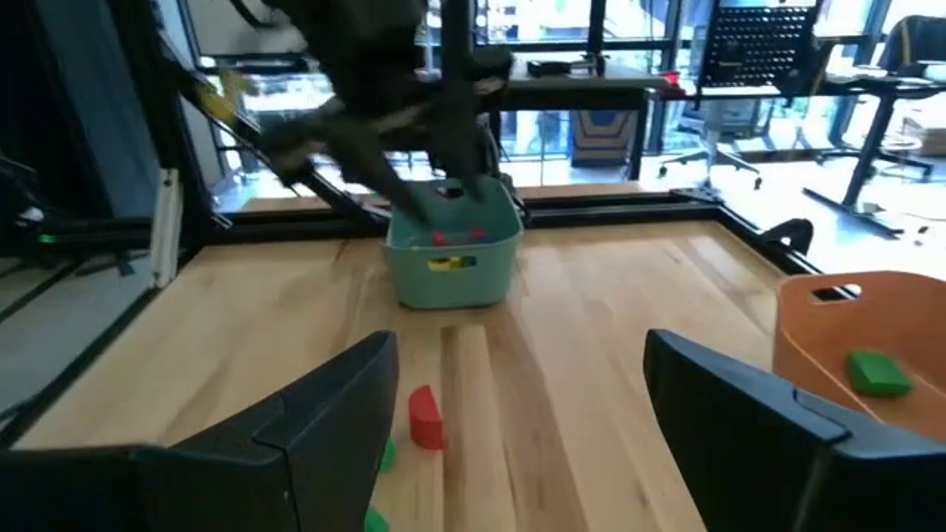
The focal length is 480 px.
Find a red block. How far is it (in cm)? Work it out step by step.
Location: (422, 405)
Edge pixels: (422, 388), (428, 448)
Apparent size = sqrt((428 - 422)^2 + (448 - 388)^2) = 60 px
Actual size ≈ 4.3 cm
Depth = focal length * actual size / apparent size = 480 * 4.3 / 60 = 34.4 cm
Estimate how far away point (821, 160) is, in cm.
353.8
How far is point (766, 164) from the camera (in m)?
3.563
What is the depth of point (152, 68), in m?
0.538
